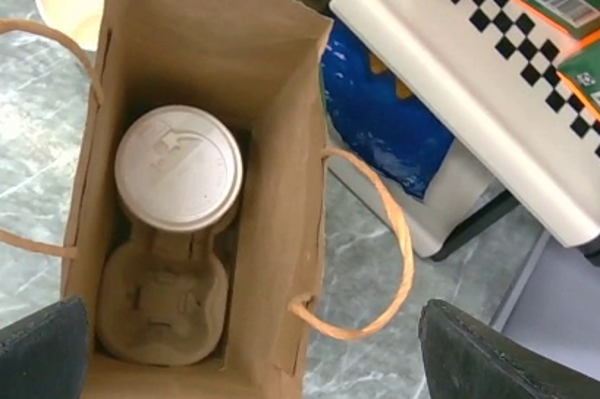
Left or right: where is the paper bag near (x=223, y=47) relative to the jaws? Left.
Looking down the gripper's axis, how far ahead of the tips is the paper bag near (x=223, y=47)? 23.0 cm.
